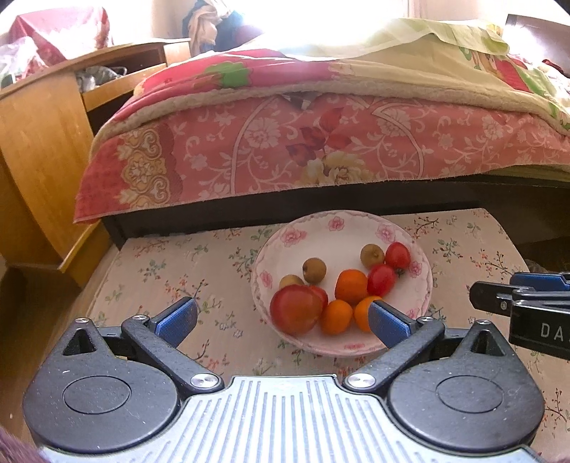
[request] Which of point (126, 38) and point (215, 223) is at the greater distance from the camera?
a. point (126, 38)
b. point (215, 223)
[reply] a
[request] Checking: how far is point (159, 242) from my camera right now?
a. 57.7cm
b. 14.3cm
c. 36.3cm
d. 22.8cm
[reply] c
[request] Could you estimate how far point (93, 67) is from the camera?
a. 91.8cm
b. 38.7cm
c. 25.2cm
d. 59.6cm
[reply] d
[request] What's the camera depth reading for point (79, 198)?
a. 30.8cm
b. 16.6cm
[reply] a
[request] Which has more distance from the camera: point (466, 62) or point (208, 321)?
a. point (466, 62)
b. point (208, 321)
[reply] a
